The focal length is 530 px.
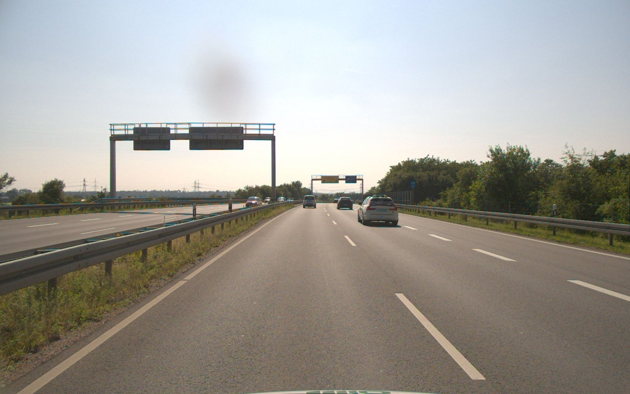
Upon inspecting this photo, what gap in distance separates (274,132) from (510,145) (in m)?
24.0

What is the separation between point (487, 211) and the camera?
3441 cm

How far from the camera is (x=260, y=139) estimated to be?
5080 centimetres

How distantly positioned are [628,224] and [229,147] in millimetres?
40187

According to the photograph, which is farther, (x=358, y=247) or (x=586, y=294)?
(x=358, y=247)

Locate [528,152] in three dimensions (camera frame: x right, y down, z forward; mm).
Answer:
(12539, -2369, 31957)

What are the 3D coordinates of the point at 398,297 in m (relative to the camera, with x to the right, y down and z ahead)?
(1.21, 1.53, 8.18)

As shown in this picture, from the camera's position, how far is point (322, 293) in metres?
8.41

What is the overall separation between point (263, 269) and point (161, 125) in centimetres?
4285

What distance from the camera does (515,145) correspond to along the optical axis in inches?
1289

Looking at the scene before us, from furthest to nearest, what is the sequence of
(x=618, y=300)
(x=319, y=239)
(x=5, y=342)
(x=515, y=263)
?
1. (x=319, y=239)
2. (x=515, y=263)
3. (x=618, y=300)
4. (x=5, y=342)

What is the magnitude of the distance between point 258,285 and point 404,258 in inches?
204

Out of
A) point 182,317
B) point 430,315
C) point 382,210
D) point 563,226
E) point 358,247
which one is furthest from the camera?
point 382,210

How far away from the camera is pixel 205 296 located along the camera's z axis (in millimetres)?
8043

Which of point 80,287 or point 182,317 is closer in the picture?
point 182,317

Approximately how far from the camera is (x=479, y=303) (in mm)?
7854

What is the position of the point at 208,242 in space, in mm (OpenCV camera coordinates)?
(-3272, 1361, 15573)

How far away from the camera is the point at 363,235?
2059 centimetres

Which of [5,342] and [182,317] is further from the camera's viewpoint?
[182,317]

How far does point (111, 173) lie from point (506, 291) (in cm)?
4757

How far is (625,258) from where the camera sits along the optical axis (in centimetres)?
1451

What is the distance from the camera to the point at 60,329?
5689 mm

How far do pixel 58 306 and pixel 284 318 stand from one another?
2.70m
